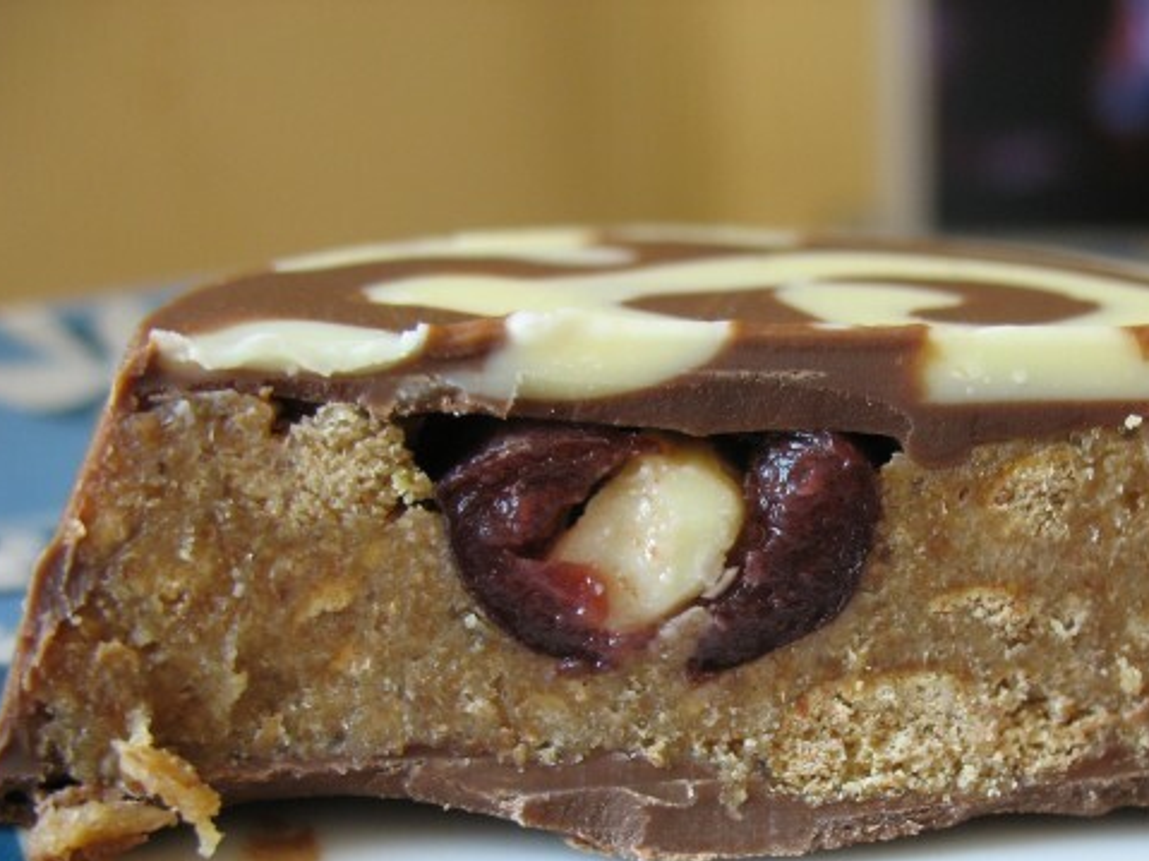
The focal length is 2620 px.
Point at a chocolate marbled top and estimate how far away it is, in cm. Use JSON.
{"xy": [747, 334], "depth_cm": 11.7}
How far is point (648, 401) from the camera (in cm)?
11.6
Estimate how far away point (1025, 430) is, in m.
0.118
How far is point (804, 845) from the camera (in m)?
0.123
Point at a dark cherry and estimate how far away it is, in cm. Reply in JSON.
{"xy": [569, 598], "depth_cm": 12.0}
